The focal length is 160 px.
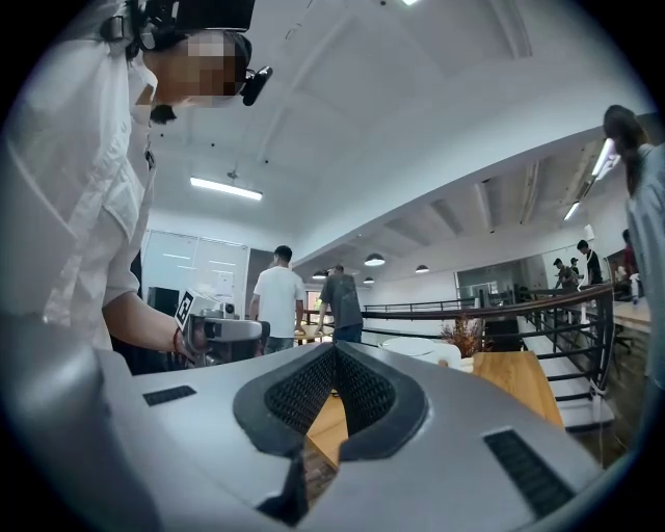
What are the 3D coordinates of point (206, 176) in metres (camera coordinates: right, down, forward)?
(-2.740, -1.916, 2.593)

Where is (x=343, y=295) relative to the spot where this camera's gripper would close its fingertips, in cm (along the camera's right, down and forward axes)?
(14.0, 33.7, 182.4)

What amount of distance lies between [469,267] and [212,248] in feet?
26.778

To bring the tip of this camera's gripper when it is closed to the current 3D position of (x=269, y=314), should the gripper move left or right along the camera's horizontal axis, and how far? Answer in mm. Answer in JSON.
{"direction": "left", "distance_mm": 607}

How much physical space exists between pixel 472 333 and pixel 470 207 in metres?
5.146

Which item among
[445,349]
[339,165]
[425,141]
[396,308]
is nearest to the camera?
[445,349]

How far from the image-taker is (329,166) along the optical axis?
116.87 inches

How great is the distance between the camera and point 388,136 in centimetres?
193.4

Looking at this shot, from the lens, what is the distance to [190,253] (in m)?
2.609

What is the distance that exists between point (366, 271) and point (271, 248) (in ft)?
17.455

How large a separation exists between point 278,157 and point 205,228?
2.187m

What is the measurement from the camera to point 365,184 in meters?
2.245

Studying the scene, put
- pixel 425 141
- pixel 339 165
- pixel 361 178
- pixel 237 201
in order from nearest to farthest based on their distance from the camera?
pixel 425 141
pixel 361 178
pixel 339 165
pixel 237 201

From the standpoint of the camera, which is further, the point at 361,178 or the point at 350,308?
the point at 361,178

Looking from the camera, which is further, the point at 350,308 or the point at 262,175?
the point at 262,175

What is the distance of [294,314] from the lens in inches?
62.23

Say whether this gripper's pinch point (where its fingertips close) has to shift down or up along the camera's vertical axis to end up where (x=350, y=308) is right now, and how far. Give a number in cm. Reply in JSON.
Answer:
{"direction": "down", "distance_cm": 48.3}

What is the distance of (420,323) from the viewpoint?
245.73 inches

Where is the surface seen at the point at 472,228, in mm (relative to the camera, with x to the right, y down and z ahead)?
(5277, -1375, 4716)

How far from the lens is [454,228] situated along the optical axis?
15.981 feet

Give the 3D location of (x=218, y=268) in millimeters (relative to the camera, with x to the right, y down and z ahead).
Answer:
(-2418, 90, 2911)

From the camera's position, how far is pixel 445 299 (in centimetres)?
559.0

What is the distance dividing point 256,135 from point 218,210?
188.1cm

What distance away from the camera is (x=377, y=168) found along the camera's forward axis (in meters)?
2.070

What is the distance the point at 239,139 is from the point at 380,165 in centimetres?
249.8

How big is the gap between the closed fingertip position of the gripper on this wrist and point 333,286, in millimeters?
1911
